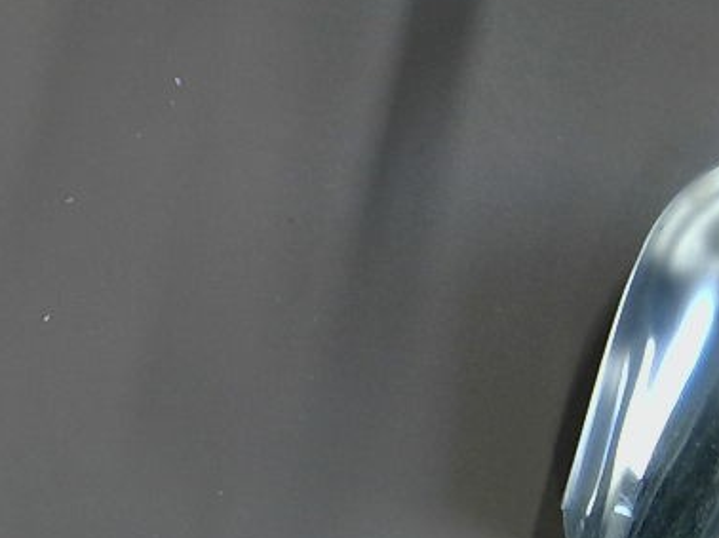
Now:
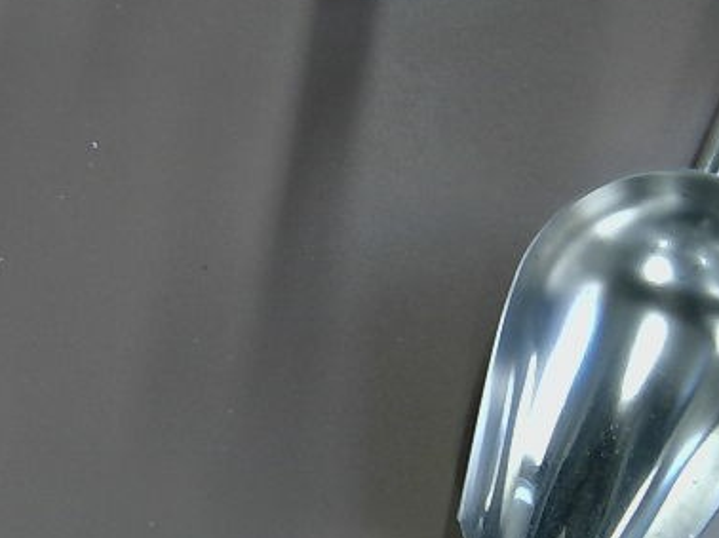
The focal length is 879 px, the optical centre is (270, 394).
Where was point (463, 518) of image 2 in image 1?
[566, 508]
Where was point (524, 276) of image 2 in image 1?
[648, 253]
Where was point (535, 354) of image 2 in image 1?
[653, 338]
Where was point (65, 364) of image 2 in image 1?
[135, 316]
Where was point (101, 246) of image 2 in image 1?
[180, 191]
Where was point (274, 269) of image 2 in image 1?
[366, 226]
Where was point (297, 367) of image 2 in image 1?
[385, 334]
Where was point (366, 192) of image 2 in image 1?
[469, 149]
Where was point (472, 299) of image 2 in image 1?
[579, 271]
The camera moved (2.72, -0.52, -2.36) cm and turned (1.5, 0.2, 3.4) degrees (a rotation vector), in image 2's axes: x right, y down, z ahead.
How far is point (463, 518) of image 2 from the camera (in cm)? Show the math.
In image 1: (566, 508)
Lens distortion: small
Corrected for the turn = (566, 508) rotated by (-1.5, -0.2, -3.4) degrees = (571, 514)
Parallax in x = 571 − 463 = 108 px
Pixels from centre = 571 − 270 = 301 px
Depth = (focal length × move right − pixels from centre × move ahead) / parallax = (879 × 2.72 − 301 × (-2.36)) / 108 = (2390.88 − (-710.36)) / 108 = 3101.24 / 108 = 28.7 cm
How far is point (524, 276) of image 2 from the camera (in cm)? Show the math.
In image 1: (648, 253)
Lens distortion: small
Corrected for the turn = (648, 253) rotated by (-1.5, -0.2, -3.4) degrees = (635, 255)
Parallax in x = 635 − 524 = 111 px
Pixels from centre = 635 − 270 = 365 px
Depth = (focal length × move right − pixels from centre × move ahead) / parallax = (879 × 2.72 − 365 × (-2.36)) / 111 = (2390.88 − (-861.4)) / 111 = 3252.28 / 111 = 29.3 cm
